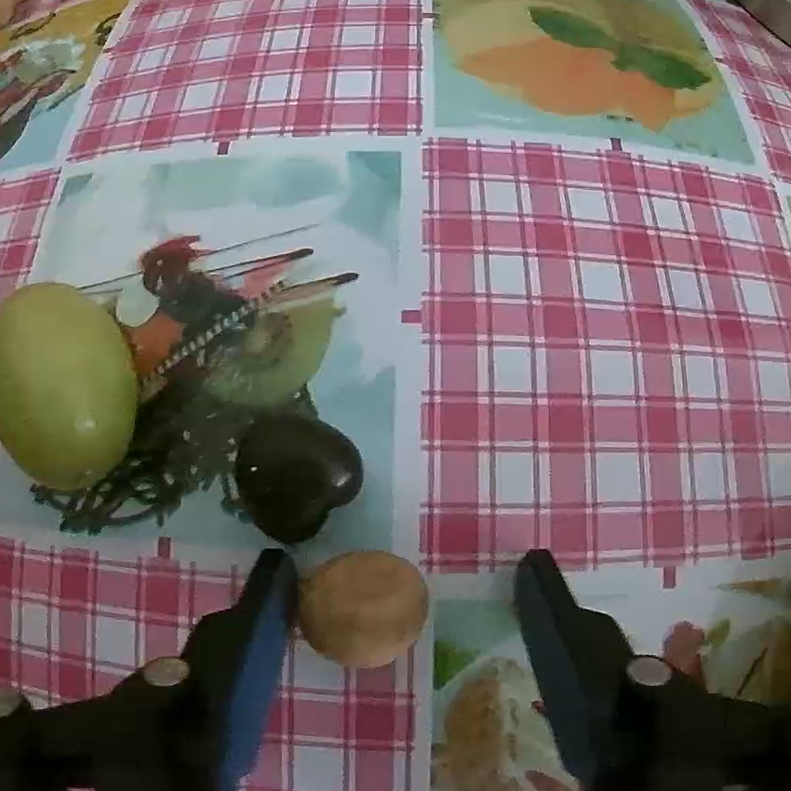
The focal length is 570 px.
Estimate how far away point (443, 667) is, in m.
0.118
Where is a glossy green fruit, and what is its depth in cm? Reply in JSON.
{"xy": [59, 389], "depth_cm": 10.3}
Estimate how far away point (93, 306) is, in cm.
11.6
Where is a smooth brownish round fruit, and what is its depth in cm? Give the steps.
Position in the image: (364, 608)
Opposite edges: (299, 609), (427, 609)
Apparent span = 427 - 299 = 128 px
Real span ≈ 2.5 cm
Distance from the camera = focal length · real span / apparent span = 570 · 2.5 / 128 = 11.1 cm
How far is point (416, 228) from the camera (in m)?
0.146
